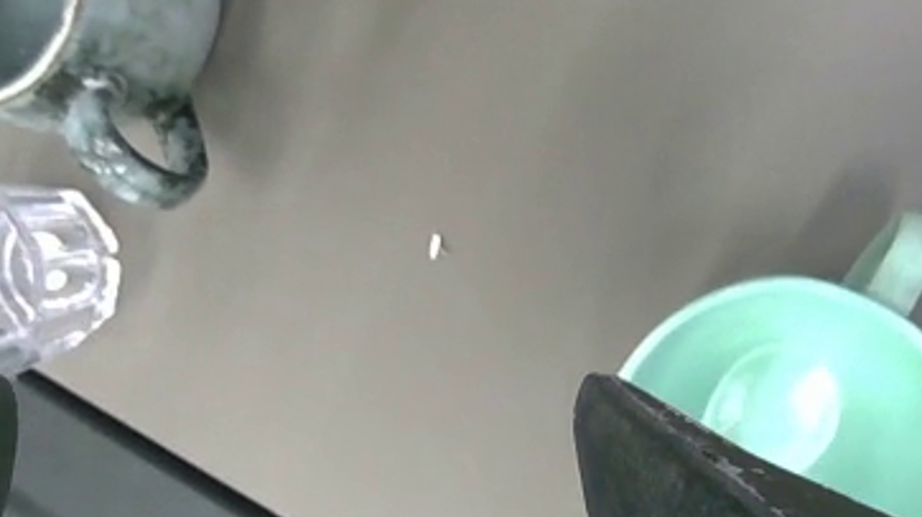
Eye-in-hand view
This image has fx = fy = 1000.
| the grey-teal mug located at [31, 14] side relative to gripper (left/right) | Left |
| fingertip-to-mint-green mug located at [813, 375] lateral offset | Right: 148 millimetres |
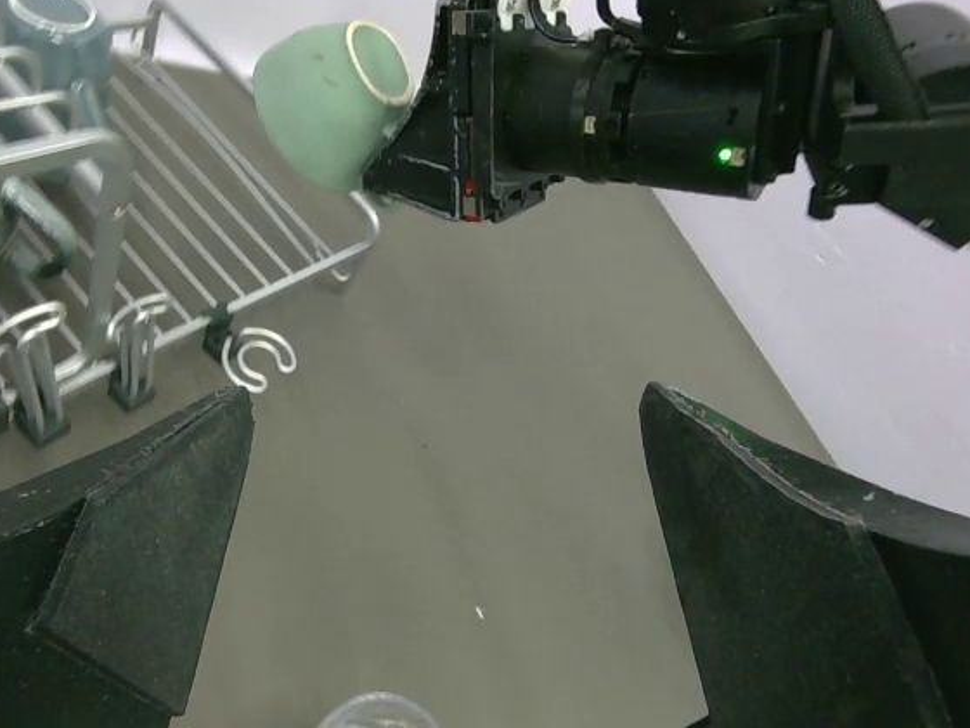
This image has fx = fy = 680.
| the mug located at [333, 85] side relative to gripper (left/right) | Left |
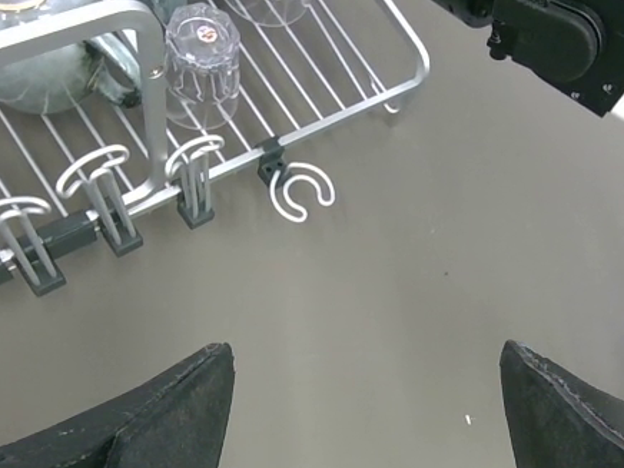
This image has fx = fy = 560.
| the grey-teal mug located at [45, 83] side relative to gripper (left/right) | Left |
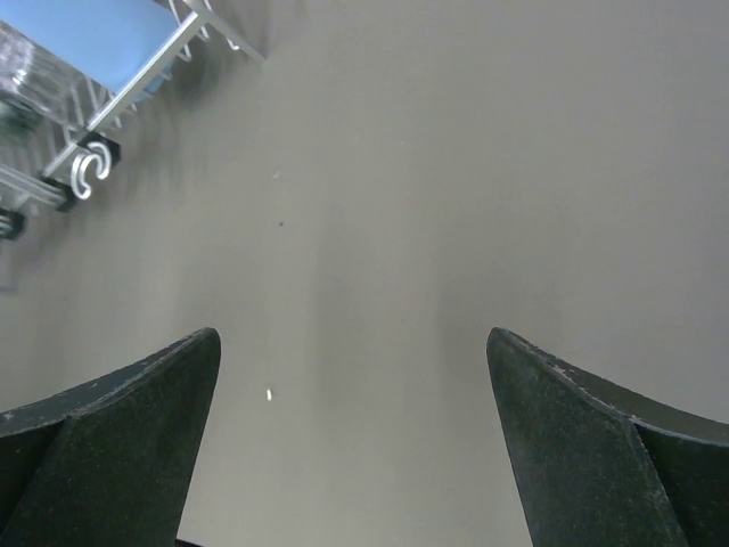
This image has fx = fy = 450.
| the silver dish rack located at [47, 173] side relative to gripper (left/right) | Left |
